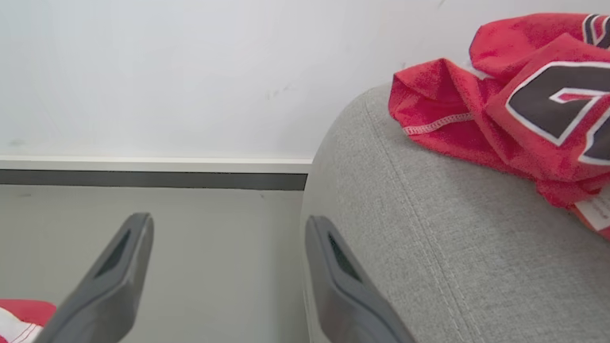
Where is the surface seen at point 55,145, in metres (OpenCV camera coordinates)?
(-0.463, -0.052, 0.659)

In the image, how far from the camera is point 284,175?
746 mm

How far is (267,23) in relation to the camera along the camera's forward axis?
58.6 centimetres

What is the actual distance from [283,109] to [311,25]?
141 mm

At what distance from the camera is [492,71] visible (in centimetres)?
28.0

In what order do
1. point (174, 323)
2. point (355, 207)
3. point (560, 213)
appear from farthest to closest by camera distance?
point (174, 323) → point (355, 207) → point (560, 213)

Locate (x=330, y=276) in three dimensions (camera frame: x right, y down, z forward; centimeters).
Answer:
(0.5, 2.3, 8.6)

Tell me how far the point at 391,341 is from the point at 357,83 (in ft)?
2.018

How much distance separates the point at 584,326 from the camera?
0.187m

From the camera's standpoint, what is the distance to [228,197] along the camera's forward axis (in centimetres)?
74.1

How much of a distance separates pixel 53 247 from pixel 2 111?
0.857ft

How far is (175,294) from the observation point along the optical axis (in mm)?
555

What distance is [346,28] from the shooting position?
23.79 inches

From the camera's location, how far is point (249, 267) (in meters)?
0.614

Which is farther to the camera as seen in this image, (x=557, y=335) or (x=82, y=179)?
(x=82, y=179)

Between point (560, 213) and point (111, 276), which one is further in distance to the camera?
point (560, 213)

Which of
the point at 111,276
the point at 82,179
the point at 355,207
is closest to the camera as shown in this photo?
the point at 111,276

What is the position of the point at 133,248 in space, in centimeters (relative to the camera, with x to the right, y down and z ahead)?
(-4.1, 1.9, 8.7)

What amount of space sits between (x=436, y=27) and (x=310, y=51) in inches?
7.25

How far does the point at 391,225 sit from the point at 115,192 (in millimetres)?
616

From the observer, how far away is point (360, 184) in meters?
0.322

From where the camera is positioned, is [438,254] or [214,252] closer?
[438,254]

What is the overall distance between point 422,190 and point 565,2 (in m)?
0.508
